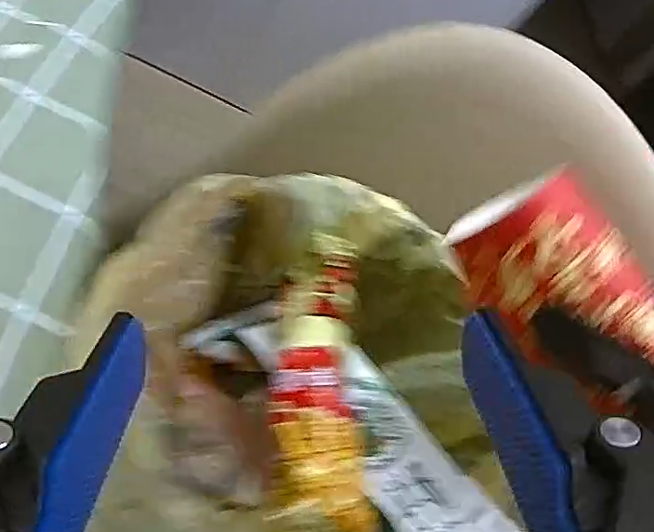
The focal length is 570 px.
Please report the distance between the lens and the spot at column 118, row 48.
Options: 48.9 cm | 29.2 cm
29.2 cm

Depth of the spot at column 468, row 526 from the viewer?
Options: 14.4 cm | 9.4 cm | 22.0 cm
22.0 cm

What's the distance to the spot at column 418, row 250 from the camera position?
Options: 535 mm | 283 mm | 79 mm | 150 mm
283 mm

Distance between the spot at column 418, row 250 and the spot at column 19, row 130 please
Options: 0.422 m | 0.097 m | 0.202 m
0.202 m

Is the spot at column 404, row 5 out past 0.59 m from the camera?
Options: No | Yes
Yes

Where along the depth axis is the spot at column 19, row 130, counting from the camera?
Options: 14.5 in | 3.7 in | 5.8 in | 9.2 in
9.2 in

